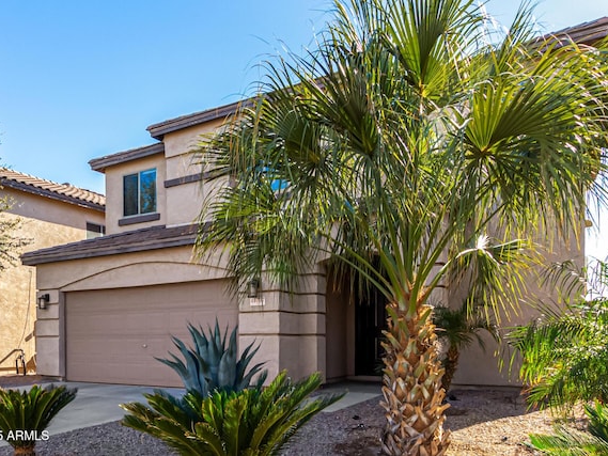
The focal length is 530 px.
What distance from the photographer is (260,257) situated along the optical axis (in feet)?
22.4

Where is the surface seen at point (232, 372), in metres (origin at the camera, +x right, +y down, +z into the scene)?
(-0.81, 1.63, 6.00)

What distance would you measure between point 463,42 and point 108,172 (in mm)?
15204

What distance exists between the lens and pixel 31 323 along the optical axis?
2030 cm

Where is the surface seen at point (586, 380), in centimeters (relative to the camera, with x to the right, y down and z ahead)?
(267, 145, 495)

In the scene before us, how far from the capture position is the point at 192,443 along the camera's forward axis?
474cm

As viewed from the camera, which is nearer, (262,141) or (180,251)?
(262,141)

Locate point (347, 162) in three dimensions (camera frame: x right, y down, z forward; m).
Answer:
(0.49, -0.73, 5.88)

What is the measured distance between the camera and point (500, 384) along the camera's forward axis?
37.4 ft

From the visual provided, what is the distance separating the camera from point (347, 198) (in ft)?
18.5

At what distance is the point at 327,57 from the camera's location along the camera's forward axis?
16.4 feet

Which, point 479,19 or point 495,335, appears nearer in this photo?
point 479,19

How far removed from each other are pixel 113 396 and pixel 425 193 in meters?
9.76

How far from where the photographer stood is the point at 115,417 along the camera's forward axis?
964 cm

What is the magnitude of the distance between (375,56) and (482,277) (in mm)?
3656

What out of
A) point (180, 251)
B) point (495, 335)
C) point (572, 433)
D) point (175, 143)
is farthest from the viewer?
point (175, 143)

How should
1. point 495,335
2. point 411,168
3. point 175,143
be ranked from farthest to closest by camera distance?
point 175,143, point 495,335, point 411,168

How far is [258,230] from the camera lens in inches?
264

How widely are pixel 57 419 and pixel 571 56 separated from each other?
9675mm

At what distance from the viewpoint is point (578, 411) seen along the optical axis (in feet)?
27.9

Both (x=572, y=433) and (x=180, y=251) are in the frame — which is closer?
(x=572, y=433)

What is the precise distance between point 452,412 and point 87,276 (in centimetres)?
1079

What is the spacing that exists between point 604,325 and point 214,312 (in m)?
9.47
